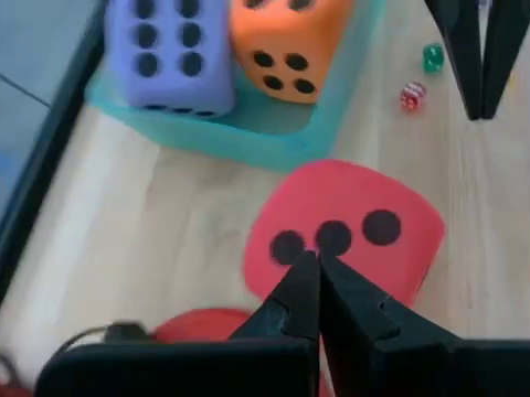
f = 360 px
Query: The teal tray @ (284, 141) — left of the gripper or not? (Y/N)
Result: Y
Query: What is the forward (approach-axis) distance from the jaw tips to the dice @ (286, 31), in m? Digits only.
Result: 0.145
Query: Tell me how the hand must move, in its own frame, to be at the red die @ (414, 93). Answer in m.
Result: 0.082 to the right, 0.042 up, 0.166 forward
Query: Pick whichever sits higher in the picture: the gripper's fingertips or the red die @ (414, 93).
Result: the red die @ (414, 93)
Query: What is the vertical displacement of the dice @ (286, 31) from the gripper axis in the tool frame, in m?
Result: 0.079 up
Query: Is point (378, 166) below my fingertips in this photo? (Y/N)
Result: N
